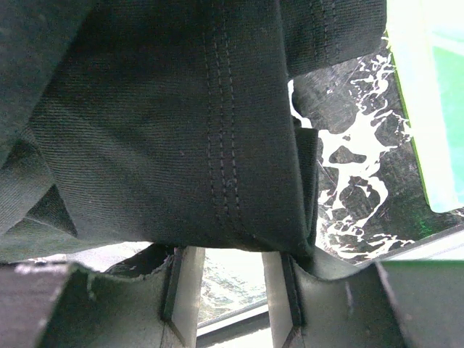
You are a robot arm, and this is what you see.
the black t-shirt near <182, 130> left/right of gripper: left
the black t-shirt near <182, 130> distance from lens: 8cm
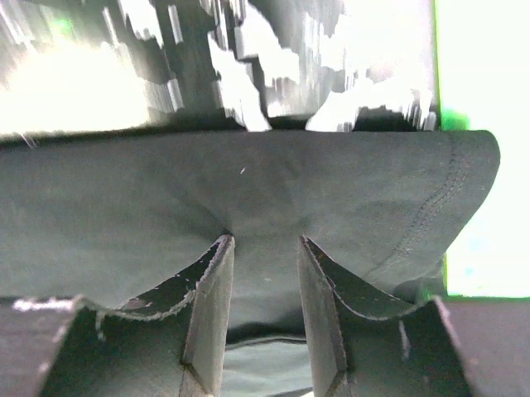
the black cloth near <166, 190> left/right of gripper: left
the black cloth near <166, 190> distance from lens: 13cm
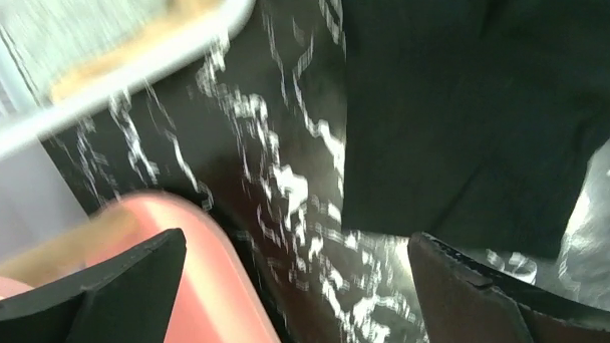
the shirt near <461, 97> left/right of gripper: right
the shirt near <461, 97> distance from lens: 30cm
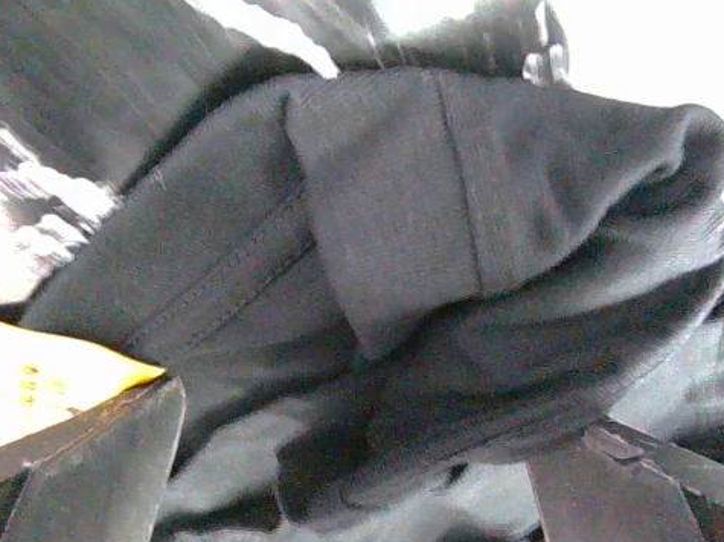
the black t-shirt near <470, 242> left/right of gripper: right
the yellow tag near <29, 385> distance from lens: 12cm
